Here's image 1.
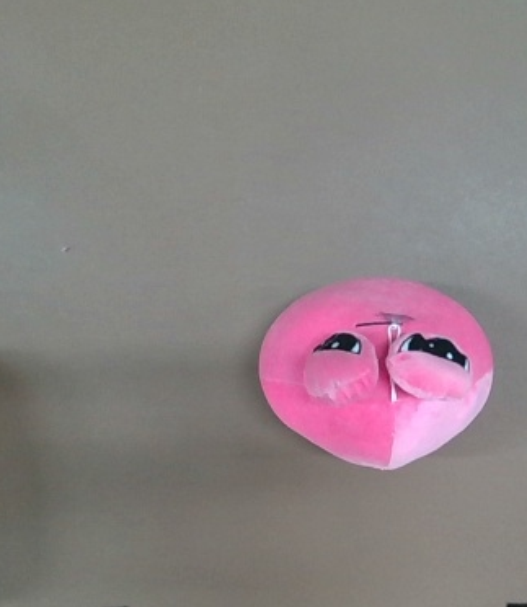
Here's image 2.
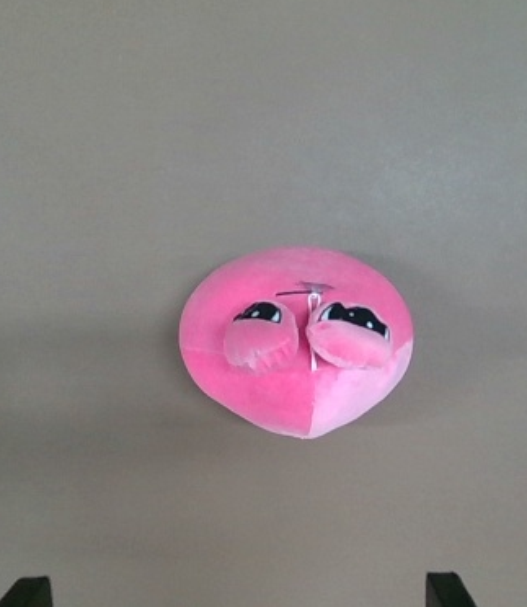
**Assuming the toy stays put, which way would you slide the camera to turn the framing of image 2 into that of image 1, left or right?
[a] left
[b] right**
[a]

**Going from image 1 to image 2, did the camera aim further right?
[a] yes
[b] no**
[a]

